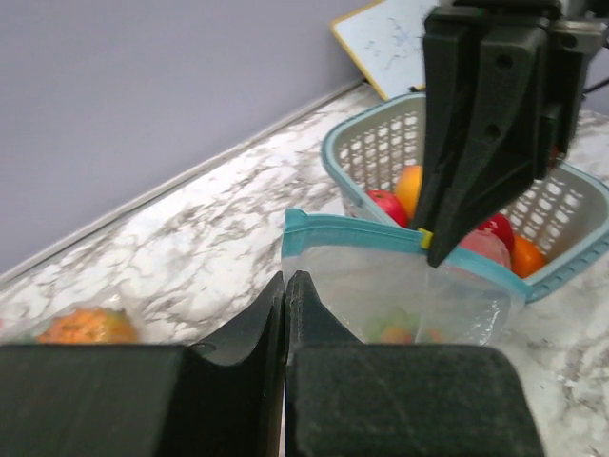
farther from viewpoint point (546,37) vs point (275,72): point (275,72)
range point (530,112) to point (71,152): 64.0cm
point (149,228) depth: 64.4cm
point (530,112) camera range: 17.8cm
